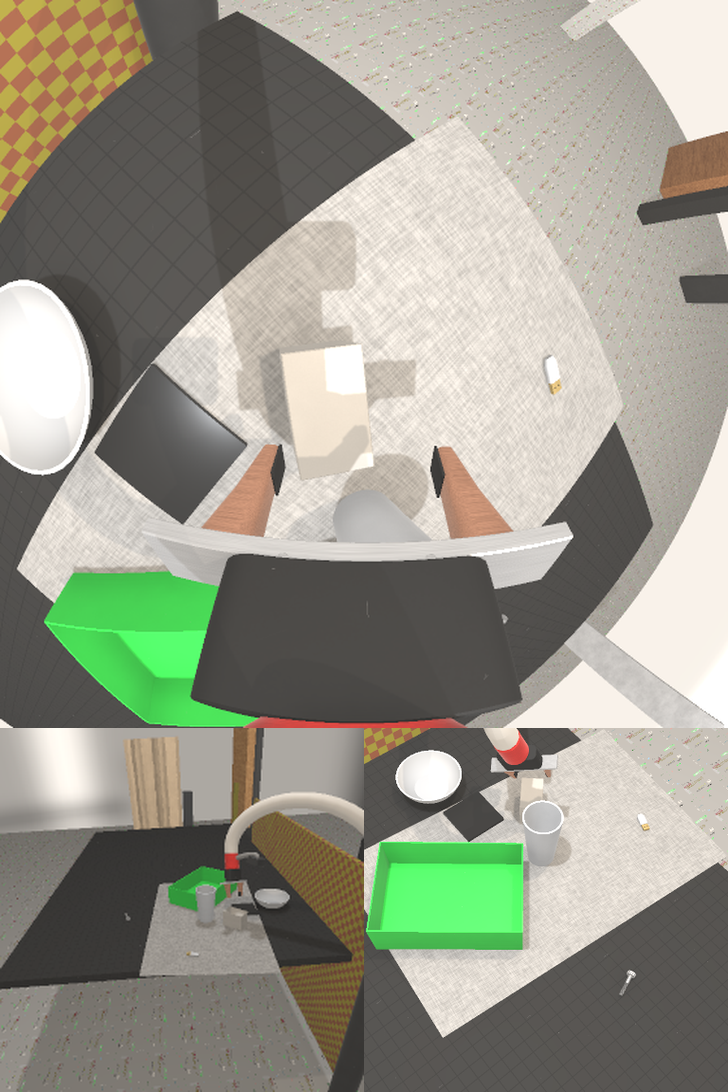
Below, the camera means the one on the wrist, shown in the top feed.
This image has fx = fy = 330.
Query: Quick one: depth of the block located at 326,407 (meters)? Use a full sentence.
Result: From the lens, the block located at 326,407 is about 0.162 m away.
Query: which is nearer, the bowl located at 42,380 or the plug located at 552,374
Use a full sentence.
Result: In the depth comparison of the bowl located at 42,380 and the plug located at 552,374, the closer one is the bowl.
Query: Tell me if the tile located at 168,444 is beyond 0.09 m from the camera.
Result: yes
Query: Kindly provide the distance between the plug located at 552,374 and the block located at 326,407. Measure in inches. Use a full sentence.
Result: The actual distance between the plug located at 552,374 and the block located at 326,407 is close to 8.4 in.
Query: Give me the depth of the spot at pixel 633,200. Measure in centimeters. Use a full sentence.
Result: The distance between the lens and the spot at pixel 633,200 is 132.6 cm.
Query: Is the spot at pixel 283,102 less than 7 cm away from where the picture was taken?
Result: no
